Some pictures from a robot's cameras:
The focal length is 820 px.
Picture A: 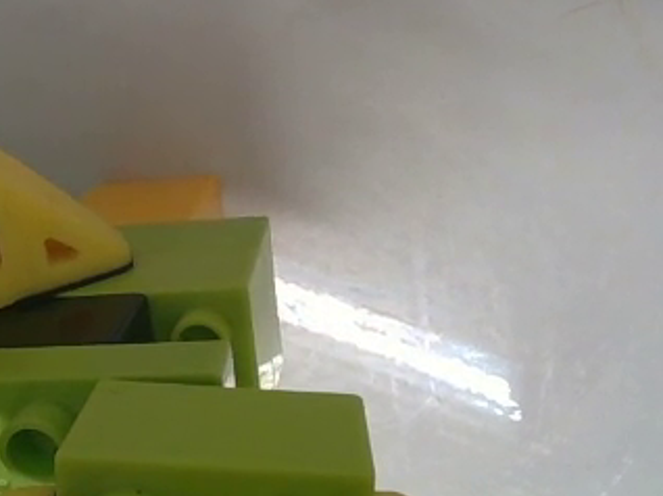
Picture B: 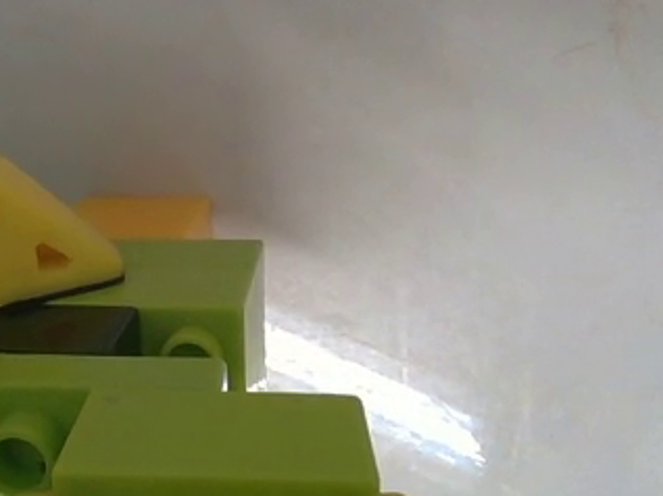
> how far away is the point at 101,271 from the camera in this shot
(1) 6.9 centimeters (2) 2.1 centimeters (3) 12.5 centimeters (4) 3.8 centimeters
3
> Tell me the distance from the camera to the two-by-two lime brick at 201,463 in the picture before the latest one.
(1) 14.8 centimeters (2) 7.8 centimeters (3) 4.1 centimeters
2
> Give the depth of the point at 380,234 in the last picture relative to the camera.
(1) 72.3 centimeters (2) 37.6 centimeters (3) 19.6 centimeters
3
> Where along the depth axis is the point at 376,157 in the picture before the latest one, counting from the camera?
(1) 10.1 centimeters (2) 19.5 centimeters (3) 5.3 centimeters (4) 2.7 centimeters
2
